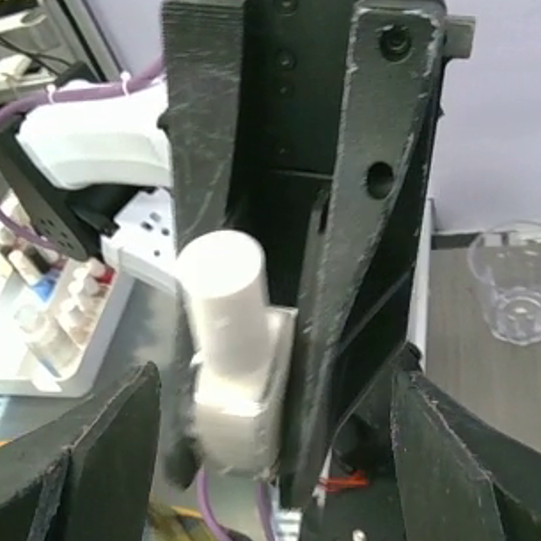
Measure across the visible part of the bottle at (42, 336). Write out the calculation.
Actual span ≈ 8.2 cm
Edges: (18, 309), (71, 367)
Span in pixels = √((71 - 18)² + (367 - 309)²) = 79 px
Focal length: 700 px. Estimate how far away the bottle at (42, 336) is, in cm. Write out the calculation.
Distance = focal length · actual span / span in pixels = 700 · 8.2 / 79 = 72.7 cm
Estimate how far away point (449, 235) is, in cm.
76.8
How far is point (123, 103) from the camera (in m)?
0.41
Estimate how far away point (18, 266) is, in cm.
79.2
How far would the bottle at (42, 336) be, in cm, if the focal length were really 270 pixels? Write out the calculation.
Distance = focal length · actual span / span in pixels = 270 · 8.2 / 79 = 28.0 cm
